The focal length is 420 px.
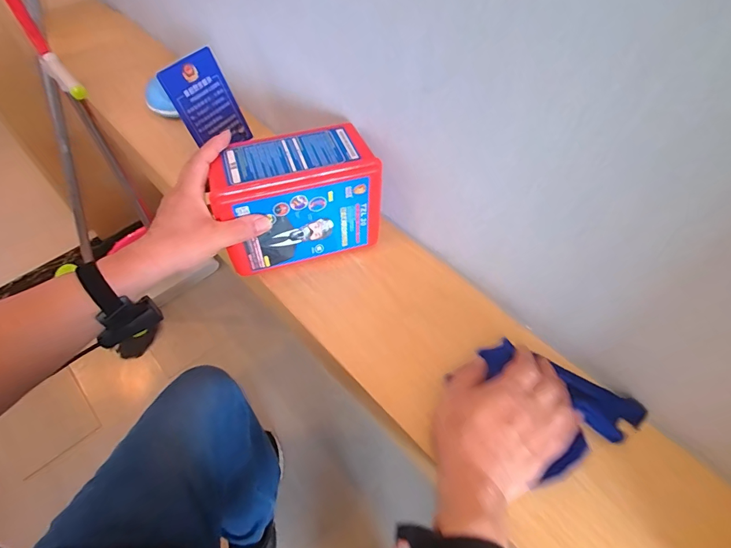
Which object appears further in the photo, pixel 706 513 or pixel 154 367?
pixel 154 367

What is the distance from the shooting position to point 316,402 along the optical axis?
110.6cm

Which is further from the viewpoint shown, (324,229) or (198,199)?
(324,229)

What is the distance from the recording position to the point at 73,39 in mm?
902

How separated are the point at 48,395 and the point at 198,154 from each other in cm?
104.6

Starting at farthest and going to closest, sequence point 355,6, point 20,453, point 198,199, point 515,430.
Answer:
point 355,6, point 20,453, point 198,199, point 515,430

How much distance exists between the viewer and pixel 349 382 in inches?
43.39

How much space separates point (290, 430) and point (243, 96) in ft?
2.667

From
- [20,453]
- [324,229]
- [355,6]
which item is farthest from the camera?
[355,6]

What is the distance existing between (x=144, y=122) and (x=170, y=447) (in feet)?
2.054

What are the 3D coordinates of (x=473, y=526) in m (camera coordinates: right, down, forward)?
(0.083, 0.194, 0.321)

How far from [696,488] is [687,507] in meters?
0.021

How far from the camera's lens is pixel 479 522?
0.323m

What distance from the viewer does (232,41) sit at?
122.3cm

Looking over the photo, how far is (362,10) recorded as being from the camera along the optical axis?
120.7 cm

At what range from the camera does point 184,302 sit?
1.332 m

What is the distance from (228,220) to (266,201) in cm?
4.8

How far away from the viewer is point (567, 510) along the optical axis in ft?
1.347

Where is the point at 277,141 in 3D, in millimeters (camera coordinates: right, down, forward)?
(-107, -161, 502)

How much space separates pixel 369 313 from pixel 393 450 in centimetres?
62.0

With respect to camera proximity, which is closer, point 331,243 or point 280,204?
point 280,204

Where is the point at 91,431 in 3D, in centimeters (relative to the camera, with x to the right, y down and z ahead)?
(-73.9, 42.6, 110.0)

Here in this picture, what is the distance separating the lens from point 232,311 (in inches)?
51.37
